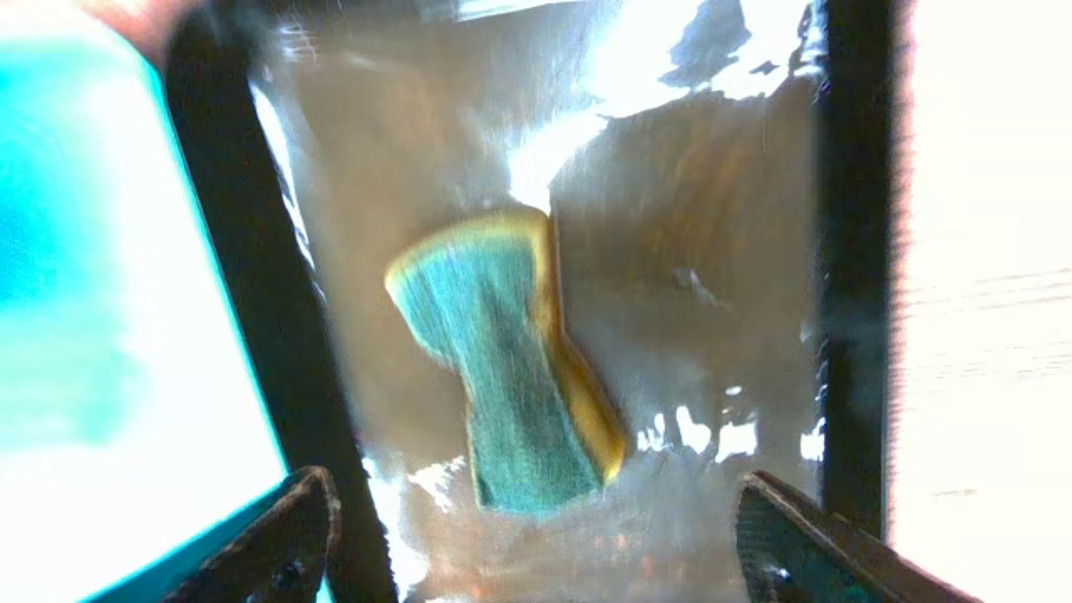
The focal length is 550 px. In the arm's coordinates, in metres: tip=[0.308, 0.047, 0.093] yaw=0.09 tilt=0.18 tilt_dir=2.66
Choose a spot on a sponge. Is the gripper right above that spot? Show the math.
Sponge: pixel (501, 377)
Spot straight below the gripper: (576, 307)
Gap right in the picture ≈ -0.022 m
Gap up in the picture ≈ -0.016 m
Picture right, in the arm's axes = (cos(yaw), sin(yaw)) = (cos(0.09), sin(0.09)) = (0.996, 0.090)
Picture up, in the arm's axes = (-sin(yaw), cos(yaw)) = (-0.090, 0.996)
Move = gap right · picture right + gap up · picture up = -0.022 · (0.996, 0.090) + (-0.016) · (-0.090, 0.996) = (-0.020, -0.018) m
New position = tip + move = (0.308, 0.047) + (-0.020, -0.018) = (0.288, 0.029) m
Distance to move = √((-0.020)² + (-0.018)²) = 0.027 m
Lined up (within 0.02 m)? 0.027 ≥ 0.02, so no
